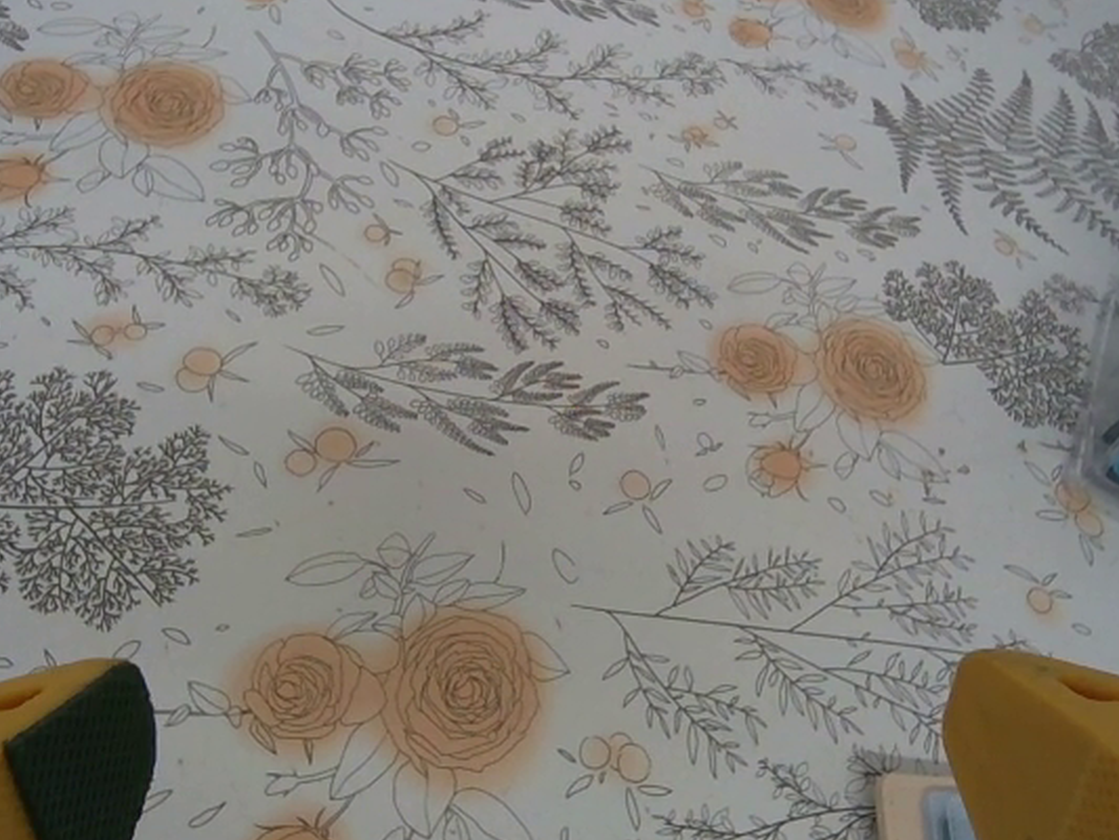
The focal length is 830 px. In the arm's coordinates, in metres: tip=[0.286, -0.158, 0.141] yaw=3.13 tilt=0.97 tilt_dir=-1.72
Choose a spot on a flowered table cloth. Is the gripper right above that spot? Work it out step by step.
Flowered table cloth: at (498, 334)
Spot straight below the gripper: (447, 781)
Error right in the image ≈ 0.010 m
Error up in the image ≈ 0.130 m
Image right, in the arm's axes = (cos(yaw), sin(yaw)) = (cos(3.13), sin(3.13)) = (-1.000, 0.012)
Image up, in the arm's axes = (-sin(yaw), cos(yaw)) = (-0.012, -1.000)
Move = error right × image right + error up × image up = 0.010 × (-1.000, 0.012) + 0.130 × (-0.012, -1.000) = (-0.012, -0.130) m
Target = tip + move = (0.286, -0.158) + (-0.012, -0.130) = (0.274, -0.288) m
Length of the move = √((-0.012)² + (-0.130)²) = 0.131 m
Lined up (within 0.02 m)? 0.131 ≥ 0.02, so no
